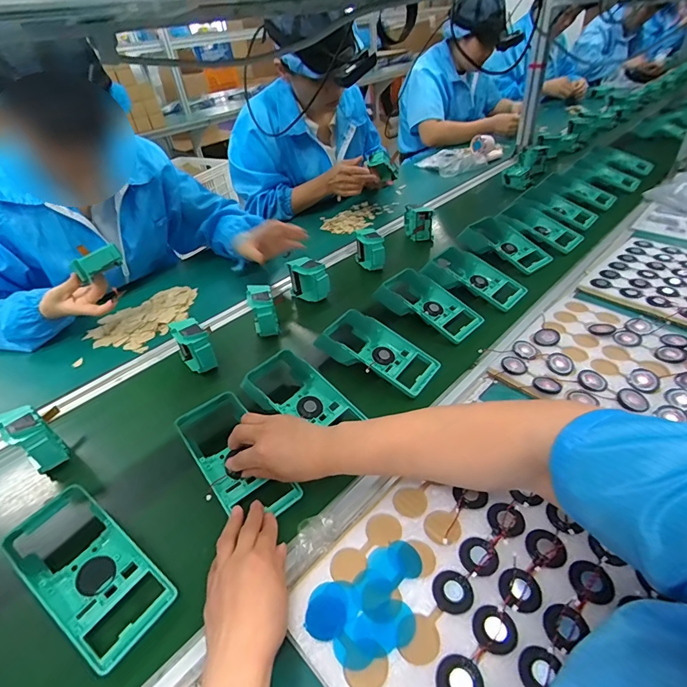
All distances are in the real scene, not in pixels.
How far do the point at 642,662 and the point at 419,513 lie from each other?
0.655 ft

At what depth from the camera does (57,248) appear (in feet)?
2.58

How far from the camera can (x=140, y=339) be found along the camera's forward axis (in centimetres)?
73.2

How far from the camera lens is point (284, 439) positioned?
41.2 cm

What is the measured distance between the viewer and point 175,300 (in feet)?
2.71

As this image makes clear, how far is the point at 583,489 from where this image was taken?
289 millimetres

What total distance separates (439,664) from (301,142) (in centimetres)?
114.5

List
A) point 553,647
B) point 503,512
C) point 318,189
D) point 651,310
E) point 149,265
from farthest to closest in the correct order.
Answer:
point 318,189 → point 149,265 → point 651,310 → point 503,512 → point 553,647

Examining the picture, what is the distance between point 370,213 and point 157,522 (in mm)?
912

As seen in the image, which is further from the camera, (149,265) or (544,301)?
(149,265)

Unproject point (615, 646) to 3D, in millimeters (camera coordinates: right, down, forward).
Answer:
(173, 192, 253)

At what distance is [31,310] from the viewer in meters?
0.71

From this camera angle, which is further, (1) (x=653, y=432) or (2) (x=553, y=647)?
(2) (x=553, y=647)

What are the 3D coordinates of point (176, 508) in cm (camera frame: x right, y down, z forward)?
(-20.2, 20.0, 48.1)

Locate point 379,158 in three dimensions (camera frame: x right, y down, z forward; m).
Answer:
(0.097, -0.501, 1.076)

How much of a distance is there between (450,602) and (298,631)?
0.426 feet

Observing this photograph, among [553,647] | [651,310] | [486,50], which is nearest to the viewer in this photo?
[553,647]

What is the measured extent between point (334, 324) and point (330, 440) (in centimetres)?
29.3

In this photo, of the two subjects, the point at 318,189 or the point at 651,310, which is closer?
the point at 651,310

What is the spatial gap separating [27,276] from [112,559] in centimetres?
65.6

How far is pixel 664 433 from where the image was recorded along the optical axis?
0.892 ft

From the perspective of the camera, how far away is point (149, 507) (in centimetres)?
48.3

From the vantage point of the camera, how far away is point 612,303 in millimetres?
682
